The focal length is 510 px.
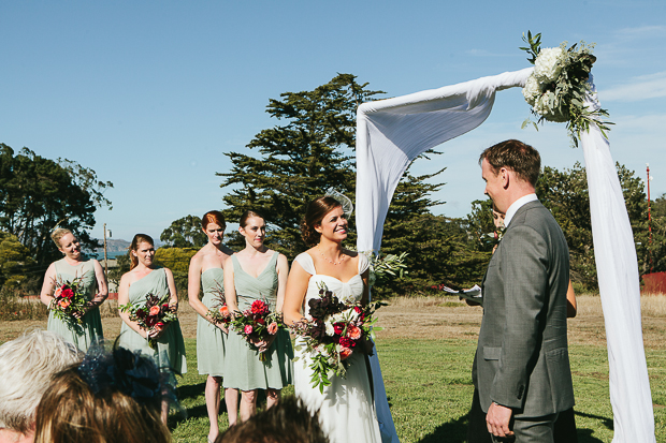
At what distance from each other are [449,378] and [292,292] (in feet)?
18.9

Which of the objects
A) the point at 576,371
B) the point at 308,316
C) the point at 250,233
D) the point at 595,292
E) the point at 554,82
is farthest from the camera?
the point at 595,292

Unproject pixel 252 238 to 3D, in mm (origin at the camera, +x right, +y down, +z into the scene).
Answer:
(-905, 194, 5777)

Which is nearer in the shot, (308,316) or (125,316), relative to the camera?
(308,316)

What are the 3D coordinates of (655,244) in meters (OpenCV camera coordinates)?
(20.21, 1.41, 31.97)

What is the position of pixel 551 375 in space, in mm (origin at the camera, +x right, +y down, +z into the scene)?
(1268, 897, 2961)

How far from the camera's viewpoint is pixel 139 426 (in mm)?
1475

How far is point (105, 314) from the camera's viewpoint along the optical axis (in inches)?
838

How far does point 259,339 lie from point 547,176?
32.3 metres

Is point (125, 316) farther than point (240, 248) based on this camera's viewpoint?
No

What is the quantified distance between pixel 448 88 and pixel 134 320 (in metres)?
4.39

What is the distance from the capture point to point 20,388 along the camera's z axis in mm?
1812

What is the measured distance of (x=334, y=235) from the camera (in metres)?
4.53

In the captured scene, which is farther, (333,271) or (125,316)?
(125,316)

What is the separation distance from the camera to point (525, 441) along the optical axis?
2.91 m

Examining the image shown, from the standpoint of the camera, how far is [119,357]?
1.59 m

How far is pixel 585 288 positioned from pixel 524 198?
31.9 metres

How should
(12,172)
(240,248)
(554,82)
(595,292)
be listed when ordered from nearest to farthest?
1. (554,82)
2. (595,292)
3. (240,248)
4. (12,172)

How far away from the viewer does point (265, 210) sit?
117 ft

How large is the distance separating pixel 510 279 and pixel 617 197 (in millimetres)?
965

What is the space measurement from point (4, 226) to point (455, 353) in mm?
55395

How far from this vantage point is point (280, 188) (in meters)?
35.6

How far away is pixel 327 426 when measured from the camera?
4.24 m
